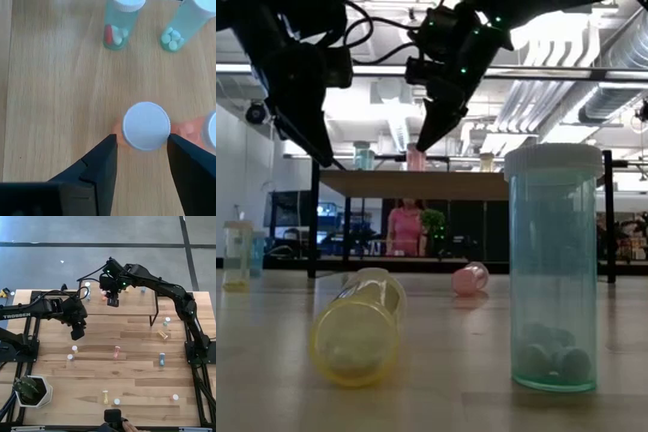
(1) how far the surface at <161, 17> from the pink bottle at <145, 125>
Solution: 134 mm.
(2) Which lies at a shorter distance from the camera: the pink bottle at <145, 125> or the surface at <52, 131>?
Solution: The pink bottle at <145, 125>.
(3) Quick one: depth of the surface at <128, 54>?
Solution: 174 mm.
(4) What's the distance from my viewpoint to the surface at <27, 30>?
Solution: 167 mm.
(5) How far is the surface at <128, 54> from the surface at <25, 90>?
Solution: 91 mm.
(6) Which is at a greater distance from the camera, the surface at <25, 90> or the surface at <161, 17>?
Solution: The surface at <161, 17>.
